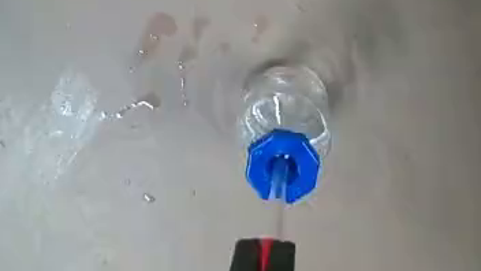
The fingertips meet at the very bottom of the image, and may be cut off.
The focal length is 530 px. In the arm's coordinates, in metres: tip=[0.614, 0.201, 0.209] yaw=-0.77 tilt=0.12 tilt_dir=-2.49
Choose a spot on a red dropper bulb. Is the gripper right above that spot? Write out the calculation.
Red dropper bulb: pixel (264, 253)
Going straight down, the gripper lands at: (282, 149)
Error right in the picture ≈ 0.001 m
Error up in the picture ≈ 0.013 m, ignoring height (the point only appears below the landing spot because of the viewpoint)
Picture right, in the arm's axes = (cos(yaw), sin(yaw)) = (cos(-0.77), sin(-0.77)) = (0.718, -0.696)
Picture up, in the arm's axes = (-sin(yaw), cos(yaw)) = (0.696, 0.718)
Move = error right * picture right + error up * picture up = 0.001 * (0.718, -0.696) + 0.013 * (0.696, 0.718) = (0.010, 0.009) m
New position = tip + move = (0.614, 0.201) + (0.010, 0.009) = (0.624, 0.210) m
Length of the move = sqrt(0.010^2 + 0.009^2) = 0.013 m
Lined up (within 0.02 m)? 0.013 < 0.02, so yes
